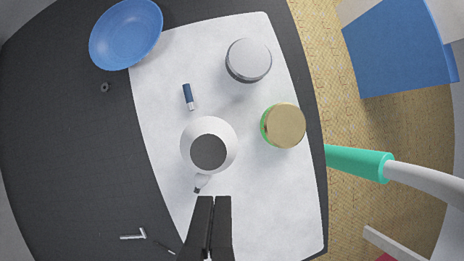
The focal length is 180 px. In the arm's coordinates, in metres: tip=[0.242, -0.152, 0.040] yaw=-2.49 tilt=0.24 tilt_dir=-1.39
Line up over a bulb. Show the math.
Bulb: at (200, 182)
Where the gripper would land: (212, 168)
Offset right in the picture: about -0.021 m
Offset up in the picture: about -0.053 m
Picture right, in the arm's axes = (cos(yaw), sin(yaw)) = (cos(-2.49), sin(-2.49)) = (-0.795, -0.606)
Picture up, in the arm's axes = (-sin(yaw), cos(yaw)) = (0.606, -0.795)
Move = offset right * picture right + offset up * picture up = -0.021 * (-0.795, -0.606) + (-0.053) * (0.606, -0.795) = (-0.015, 0.055) m
Target = tip + move = (0.242, -0.152) + (-0.015, 0.055) = (0.227, -0.097) m
Distance to move = sqrt((-0.015)^2 + 0.055^2) = 0.057 m
Lined up before moving (within 0.02 m)? 0.057 >= 0.02, so no
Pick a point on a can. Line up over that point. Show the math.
Can: at (283, 125)
Where the gripper would land: (212, 168)
Offset right in the picture: about 0.126 m
Offset up in the picture: about 0.042 m
Picture right, in the arm's axes = (cos(yaw), sin(yaw)) = (cos(-2.49), sin(-2.49)) = (-0.795, -0.606)
Picture up, in the arm's axes = (-sin(yaw), cos(yaw)) = (0.606, -0.795)
Move = offset right * picture right + offset up * picture up = 0.126 * (-0.795, -0.606) + 0.042 * (0.606, -0.795) = (-0.075, -0.110) m
Target = tip + move = (0.242, -0.152) + (-0.075, -0.110) = (0.167, -0.262) m
Distance to move = sqrt((-0.075)^2 + (-0.110)^2) = 0.133 m
Lined up before moving (within 0.02 m)? 0.133 >= 0.02, so no
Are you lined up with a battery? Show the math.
Battery: at (188, 97)
Where the gripper would land: (212, 168)
Offset right in the picture: about -0.038 m
Offset up in the picture: about 0.097 m
Picture right, in the arm's axes = (cos(yaw), sin(yaw)) = (cos(-2.49), sin(-2.49)) = (-0.795, -0.606)
Picture up, in the arm's axes = (-sin(yaw), cos(yaw)) = (0.606, -0.795)
Move = offset right * picture right + offset up * picture up = -0.038 * (-0.795, -0.606) + 0.097 * (0.606, -0.795) = (0.089, -0.054) m
Target = tip + move = (0.242, -0.152) + (0.089, -0.054) = (0.331, -0.206) m
Distance to move = sqrt(0.089^2 + (-0.054)^2) = 0.104 m
Lined up (within 0.02 m)? 0.104 >= 0.02, so no
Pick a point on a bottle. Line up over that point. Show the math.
Bottle: at (209, 145)
Where the gripper would land: (212, 168)
Offset right in the picture: about -0.002 m
Offset up in the picture: about 0.027 m
Picture right, in the arm's axes = (cos(yaw), sin(yaw)) = (cos(-2.49), sin(-2.49)) = (-0.795, -0.606)
Picture up, in the arm's axes = (-sin(yaw), cos(yaw)) = (0.606, -0.795)
Move = offset right * picture right + offset up * picture up = -0.002 * (-0.795, -0.606) + 0.027 * (0.606, -0.795) = (0.018, -0.020) m
Target = tip + move = (0.242, -0.152) + (0.018, -0.020) = (0.260, -0.172) m
Distance to move = sqrt(0.018^2 + (-0.020)^2) = 0.027 m
Lined up before moving (within 0.02 m)? 0.027 >= 0.02, so no
